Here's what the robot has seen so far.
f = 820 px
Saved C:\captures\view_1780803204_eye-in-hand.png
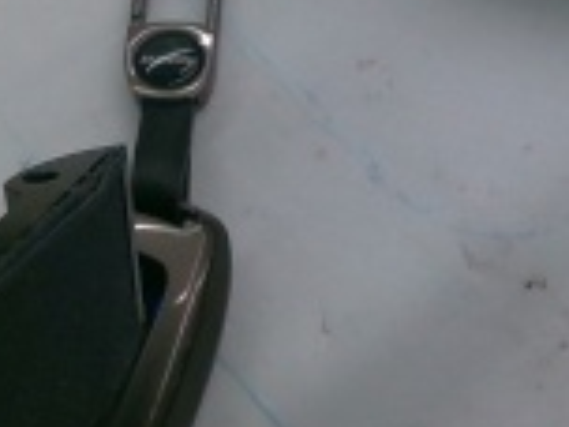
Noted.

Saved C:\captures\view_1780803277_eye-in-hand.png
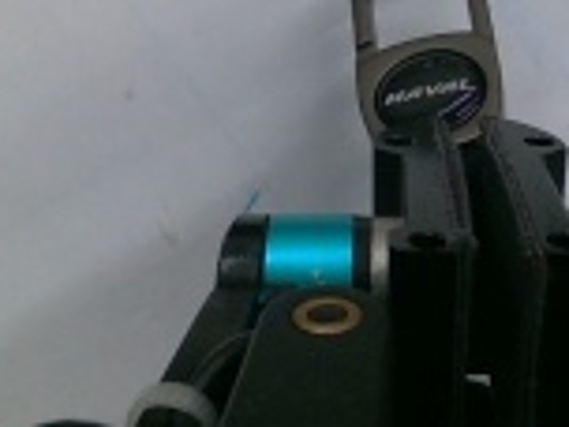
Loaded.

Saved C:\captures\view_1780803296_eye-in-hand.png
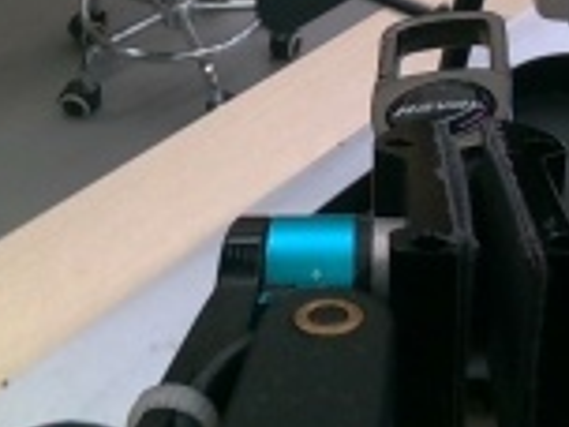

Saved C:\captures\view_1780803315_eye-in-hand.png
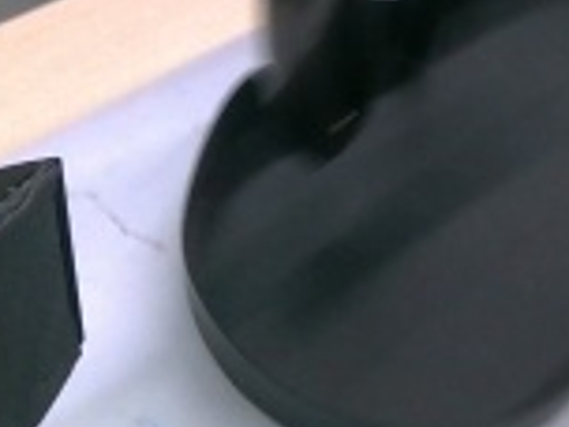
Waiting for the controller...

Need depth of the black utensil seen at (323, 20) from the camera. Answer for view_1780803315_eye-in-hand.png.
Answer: 23.5 centimeters.
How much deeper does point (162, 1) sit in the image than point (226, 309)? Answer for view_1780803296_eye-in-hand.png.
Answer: 130.4 centimeters.
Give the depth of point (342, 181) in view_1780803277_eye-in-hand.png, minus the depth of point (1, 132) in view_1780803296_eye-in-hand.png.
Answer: -124.8 centimeters.
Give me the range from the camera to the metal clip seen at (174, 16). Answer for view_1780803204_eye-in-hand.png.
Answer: 20.3 centimeters.
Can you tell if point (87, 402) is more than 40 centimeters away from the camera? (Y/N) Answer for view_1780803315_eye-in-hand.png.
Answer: N.
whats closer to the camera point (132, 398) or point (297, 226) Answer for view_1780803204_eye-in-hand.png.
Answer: Point (132, 398).
